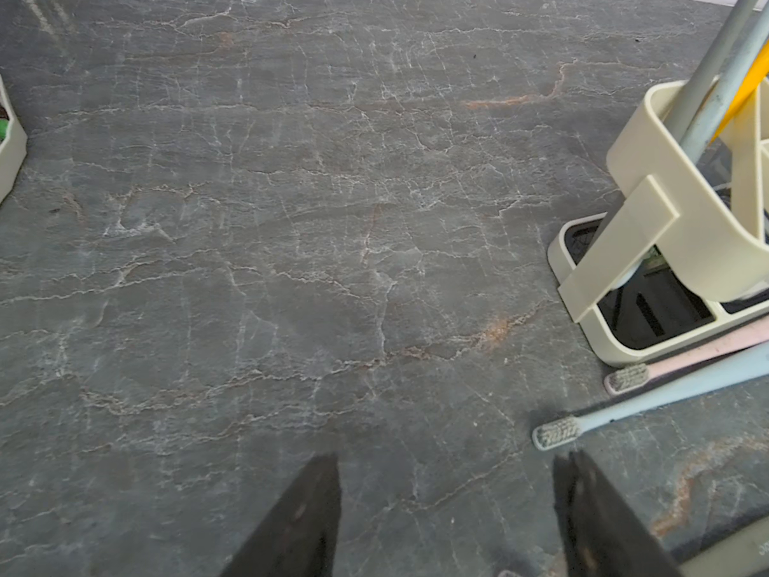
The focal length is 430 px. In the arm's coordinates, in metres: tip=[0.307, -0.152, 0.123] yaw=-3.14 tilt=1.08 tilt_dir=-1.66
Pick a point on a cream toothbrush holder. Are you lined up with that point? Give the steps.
Cream toothbrush holder: pixel (684, 231)
Going straight down, the gripper lands at: (398, 516)
Gap right in the picture ≈ 0.095 m
Gap up in the picture ≈ 0.081 m
Picture right, in the arm's axes = (cos(yaw), sin(yaw)) = (cos(-3.14), sin(-3.14)) = (-1.000, -0.002)
Picture up, in the arm's axes = (-sin(yaw), cos(yaw)) = (0.002, -1.000)
Move = gap right * picture right + gap up * picture up = 0.095 * (-1.000, -0.002) + 0.081 * (0.002, -1.000) = (-0.095, -0.081) m
Target = tip + move = (0.307, -0.152) + (-0.095, -0.081) = (0.212, -0.233) m
Length of the move = sqrt((-0.095)^2 + (-0.081)^2) = 0.125 m
Lined up (within 0.02 m)? 0.125 >= 0.02, so no
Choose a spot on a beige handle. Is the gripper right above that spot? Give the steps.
Beige handle: pixel (751, 552)
Going straight down, the gripper lands at: (398, 516)
Gap right in the picture ≈ 0.160 m
Gap up in the picture ≈ -0.013 m
Picture right, in the arm's axes = (cos(yaw), sin(yaw)) = (cos(-3.14), sin(-3.14)) = (-1.000, -0.002)
Picture up, in the arm's axes = (-sin(yaw), cos(yaw)) = (0.002, -1.000)
Move = gap right * picture right + gap up * picture up = 0.160 * (-1.000, -0.002) + (-0.013) * (0.002, -1.000) = (-0.160, 0.013) m
Target = tip + move = (0.307, -0.152) + (-0.160, 0.013) = (0.147, -0.139) m
Length of the move = sqrt((-0.160)^2 + 0.013^2) = 0.161 m
Lined up (within 0.02 m)? 0.161 >= 0.02, so no
